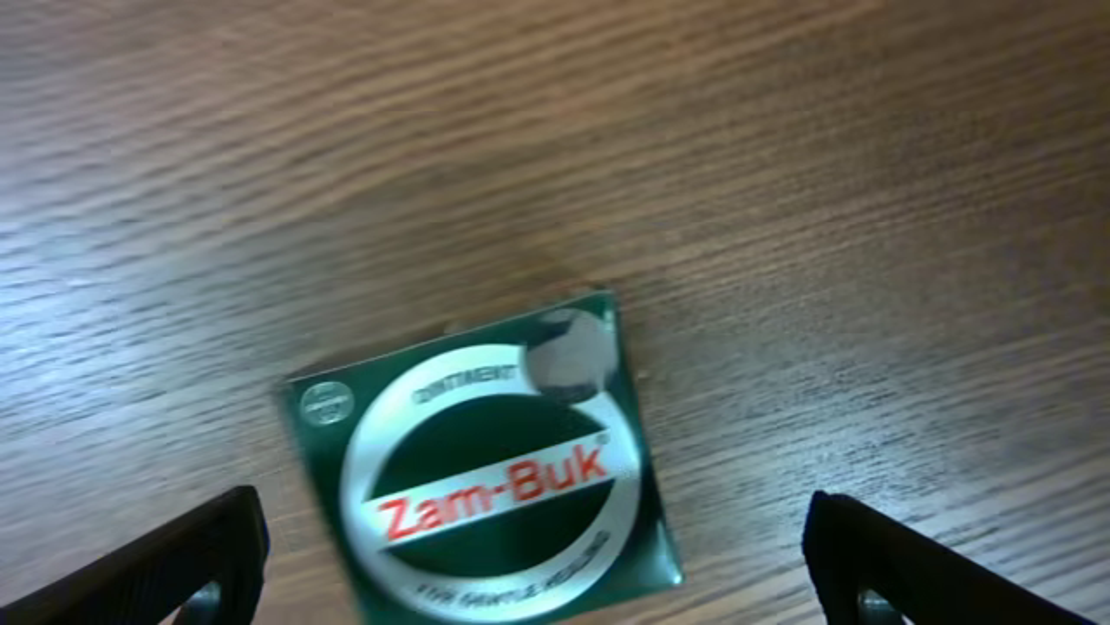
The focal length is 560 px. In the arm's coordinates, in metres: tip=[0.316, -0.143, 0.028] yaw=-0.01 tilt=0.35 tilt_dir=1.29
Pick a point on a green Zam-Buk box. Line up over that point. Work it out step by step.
Green Zam-Buk box: pixel (477, 462)
Spot straight below the gripper: (542, 483)
Offset right in the image ≈ -0.012 m
Offset up in the image ≈ 0.004 m
Image right, in the arm's axes = (cos(yaw), sin(yaw)) = (cos(-0.01), sin(-0.01)) = (1.000, -0.010)
Image up, in the arm's axes = (-sin(yaw), cos(yaw)) = (0.010, 1.000)
Move = offset right × image right + offset up × image up = -0.012 × (1.000, -0.010) + 0.004 × (0.010, 1.000) = (-0.012, 0.004) m
New position = tip + move = (0.316, -0.143) + (-0.012, 0.004) = (0.304, -0.139) m
Length of the move = √((-0.012)² + 0.004²) = 0.013 m
Lined up before the move (within 0.02 m)? 0.013 < 0.02, so yes
